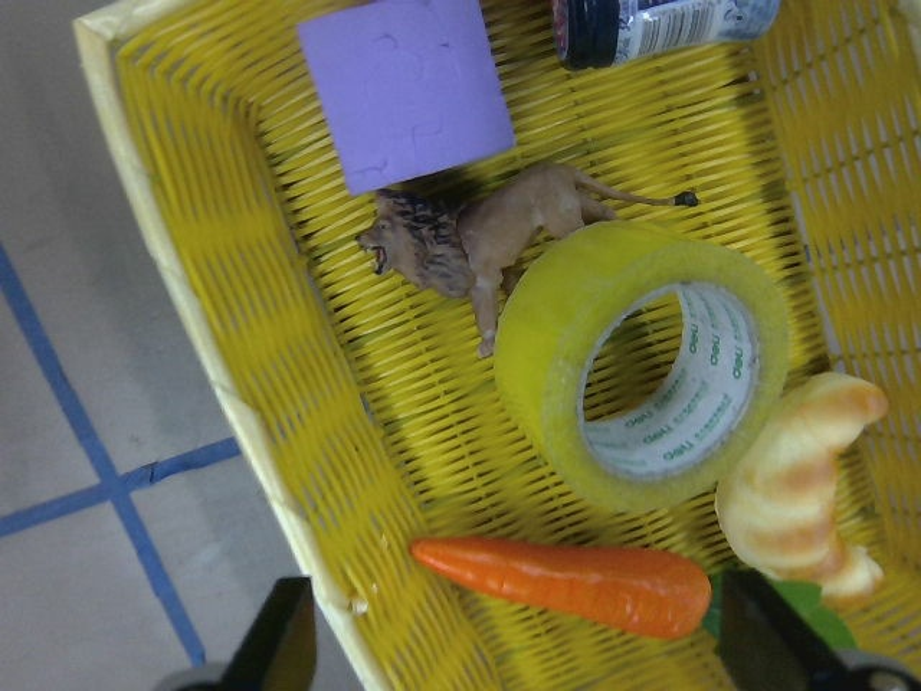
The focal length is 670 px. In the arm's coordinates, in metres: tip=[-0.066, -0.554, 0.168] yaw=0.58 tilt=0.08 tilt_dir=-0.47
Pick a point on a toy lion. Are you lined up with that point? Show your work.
Toy lion: at (462, 255)
Spot straight below the gripper: (477, 411)
Offset right in the picture ≈ -0.007 m
Offset up in the picture ≈ 0.075 m
Picture right, in the arm's axes = (cos(yaw), sin(yaw)) = (cos(0.58), sin(0.58)) = (0.836, 0.548)
Picture up, in the arm's axes = (-sin(yaw), cos(yaw)) = (-0.548, 0.836)
Move = offset right × picture right + offset up × picture up = -0.007 × (0.836, 0.548) + 0.075 × (-0.548, 0.836) = (-0.047, 0.059) m
New position = tip + move = (-0.066, -0.554) + (-0.047, 0.059) = (-0.113, -0.495) m
Length of the move = √((-0.047)² + 0.059²) = 0.075 m
Lined up (within 0.02 m)? 0.075 ≥ 0.02, so no
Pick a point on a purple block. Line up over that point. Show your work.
Purple block: at (400, 68)
Spot straight below the gripper: (477, 411)
Offset right in the picture ≈ -0.028 m
Offset up in the picture ≈ 0.140 m
Picture right, in the arm's axes = (cos(yaw), sin(yaw)) = (cos(0.58), sin(0.58)) = (0.836, 0.548)
Picture up, in the arm's axes = (-sin(yaw), cos(yaw)) = (-0.548, 0.836)
Move = offset right × picture right + offset up × picture up = -0.028 × (0.836, 0.548) + 0.140 × (-0.548, 0.836) = (-0.100, 0.102) m
New position = tip + move = (-0.066, -0.554) + (-0.100, 0.102) = (-0.166, -0.452) m
Length of the move = √((-0.100)² + 0.102²) = 0.143 m
Lined up before the move (within 0.02 m)? 0.143 ≥ 0.02, so no
